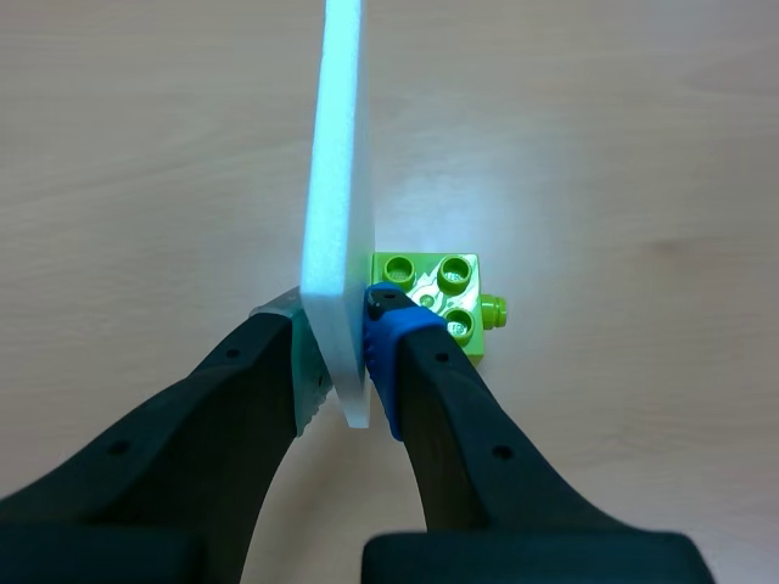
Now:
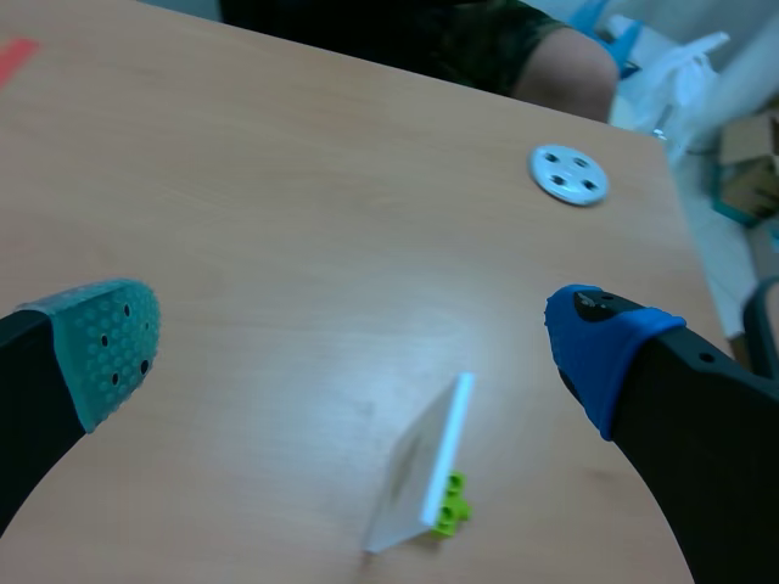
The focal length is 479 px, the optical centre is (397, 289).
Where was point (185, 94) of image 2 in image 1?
out of view
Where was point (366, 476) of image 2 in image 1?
hidden
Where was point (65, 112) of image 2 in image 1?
out of view
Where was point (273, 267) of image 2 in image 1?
[81, 109]
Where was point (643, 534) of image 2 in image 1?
[729, 322]
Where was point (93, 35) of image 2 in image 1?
out of view
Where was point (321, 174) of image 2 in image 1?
out of view
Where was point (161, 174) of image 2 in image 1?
out of view
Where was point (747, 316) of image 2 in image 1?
out of view
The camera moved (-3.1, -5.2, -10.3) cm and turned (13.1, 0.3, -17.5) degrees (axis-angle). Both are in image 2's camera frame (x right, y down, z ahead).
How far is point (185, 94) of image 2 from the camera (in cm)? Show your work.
Match in image 1: out of view, so can't triangulate
Depth ~ 38.9 cm
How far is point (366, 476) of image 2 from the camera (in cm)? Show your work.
Match in image 1: hidden, so can't triangulate
Depth ~ 26.2 cm
